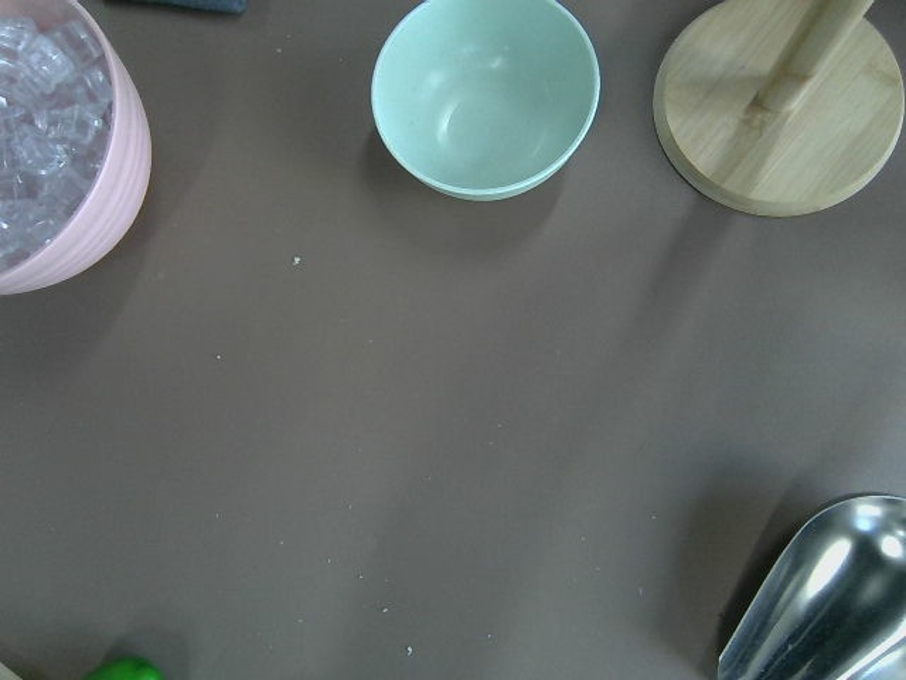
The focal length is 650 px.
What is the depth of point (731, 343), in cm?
40.0
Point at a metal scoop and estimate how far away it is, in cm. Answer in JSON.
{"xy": [826, 619], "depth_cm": 35.7}
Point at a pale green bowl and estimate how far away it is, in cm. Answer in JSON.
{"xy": [486, 85], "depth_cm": 43.4}
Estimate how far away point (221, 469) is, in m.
0.425
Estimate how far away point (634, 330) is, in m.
0.408
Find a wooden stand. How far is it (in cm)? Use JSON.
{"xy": [779, 92], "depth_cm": 38.9}
